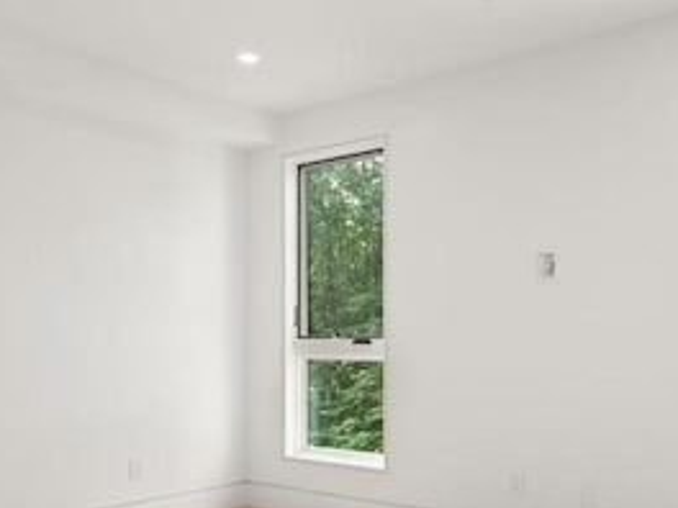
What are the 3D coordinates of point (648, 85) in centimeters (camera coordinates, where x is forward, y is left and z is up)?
(418, -159, 85)

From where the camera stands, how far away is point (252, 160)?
626cm

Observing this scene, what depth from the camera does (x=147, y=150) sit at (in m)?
5.66

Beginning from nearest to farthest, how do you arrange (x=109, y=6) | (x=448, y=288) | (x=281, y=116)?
(x=109, y=6) → (x=448, y=288) → (x=281, y=116)

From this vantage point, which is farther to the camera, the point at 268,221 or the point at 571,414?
the point at 268,221

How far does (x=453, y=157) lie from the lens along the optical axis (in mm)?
5010

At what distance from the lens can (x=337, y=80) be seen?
5272mm

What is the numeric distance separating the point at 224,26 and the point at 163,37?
380mm

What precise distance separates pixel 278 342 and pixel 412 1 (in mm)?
2770

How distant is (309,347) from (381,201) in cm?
118

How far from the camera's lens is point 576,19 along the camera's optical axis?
422 cm

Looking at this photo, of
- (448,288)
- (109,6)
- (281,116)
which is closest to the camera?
(109,6)

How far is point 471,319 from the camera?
481 cm

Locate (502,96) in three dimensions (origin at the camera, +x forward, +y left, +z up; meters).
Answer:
(4.80, -0.96, 0.90)

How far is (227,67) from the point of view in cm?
503

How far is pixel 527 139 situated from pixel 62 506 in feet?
11.5

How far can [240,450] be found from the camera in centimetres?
601

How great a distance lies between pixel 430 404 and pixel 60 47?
2.92 meters

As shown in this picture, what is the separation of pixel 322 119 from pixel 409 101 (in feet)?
2.50

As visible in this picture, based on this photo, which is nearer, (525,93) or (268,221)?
(525,93)

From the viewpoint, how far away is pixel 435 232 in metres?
5.06

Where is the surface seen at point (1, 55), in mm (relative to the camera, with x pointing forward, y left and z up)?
(4434, 1711, 996)

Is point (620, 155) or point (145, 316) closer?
point (620, 155)
